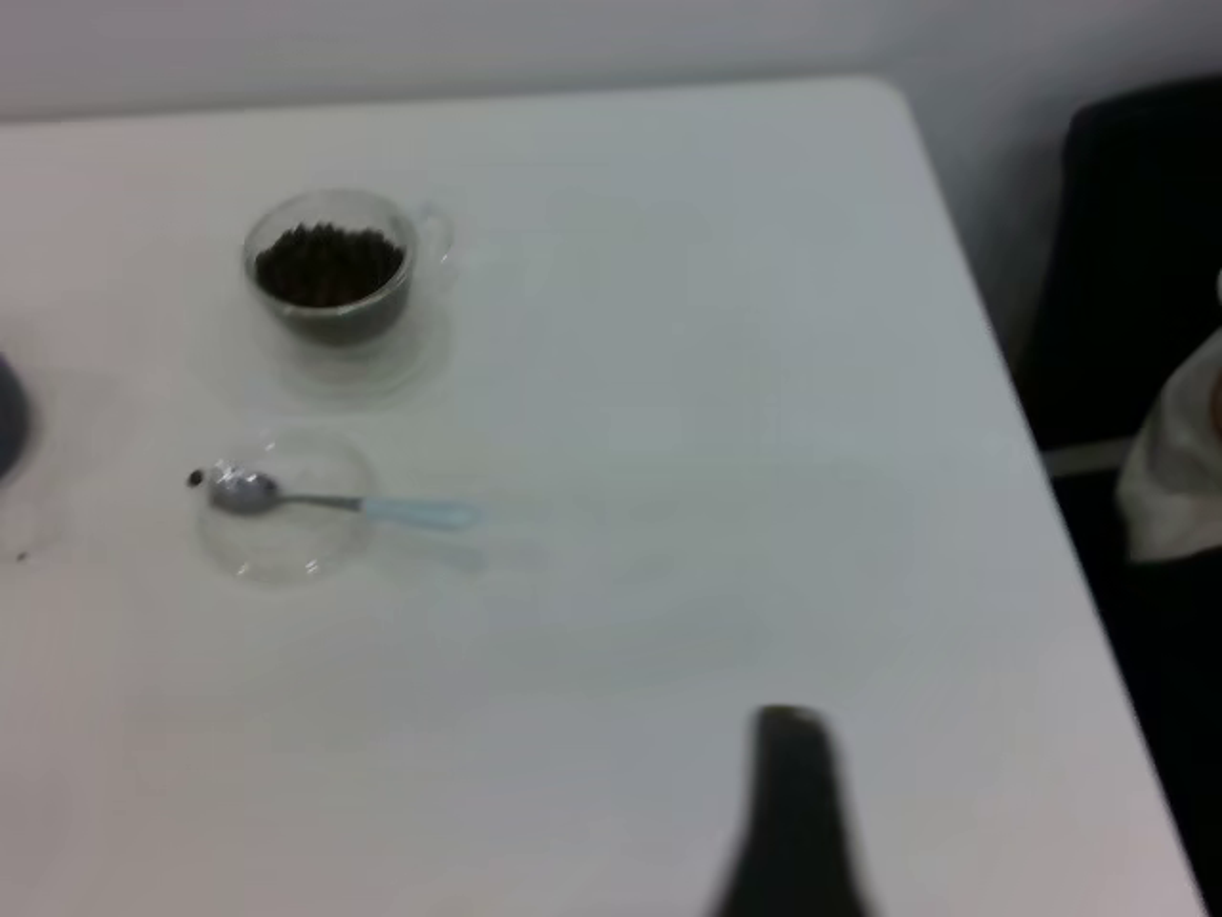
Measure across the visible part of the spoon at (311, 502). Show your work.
Actual size ≈ 13.0 cm
Edges: (207, 485), (465, 527)
Apparent size = √((465 − 207)² + (527 − 485)²) = 261 px
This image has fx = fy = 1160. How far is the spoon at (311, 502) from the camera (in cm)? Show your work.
Distance = focal length × actual size / apparent size = 1160 × 13.0 / 261 = 57.8 cm
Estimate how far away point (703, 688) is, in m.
0.53
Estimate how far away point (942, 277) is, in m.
0.67
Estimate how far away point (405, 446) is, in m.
0.60
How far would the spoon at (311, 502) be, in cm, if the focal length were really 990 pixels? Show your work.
Distance = focal length × actual size / apparent size = 990 × 13.0 / 261 = 49.3 cm
